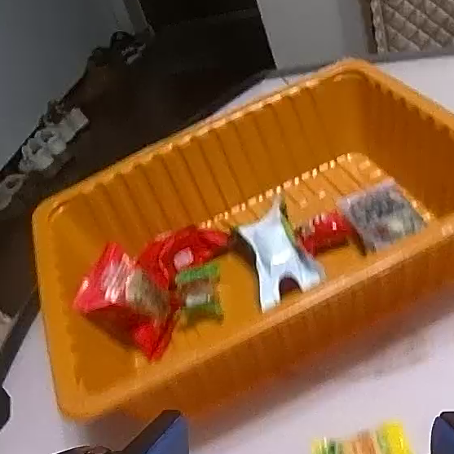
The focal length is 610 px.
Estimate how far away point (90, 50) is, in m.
2.714
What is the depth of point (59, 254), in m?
0.376
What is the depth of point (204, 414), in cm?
33.4
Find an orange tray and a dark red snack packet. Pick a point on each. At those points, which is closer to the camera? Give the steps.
Orange tray: at (350, 126), depth ≈ 46.4 cm
Dark red snack packet: at (327, 230), depth ≈ 39.1 cm
Depths: 39.1 < 46.4
Closer: dark red snack packet
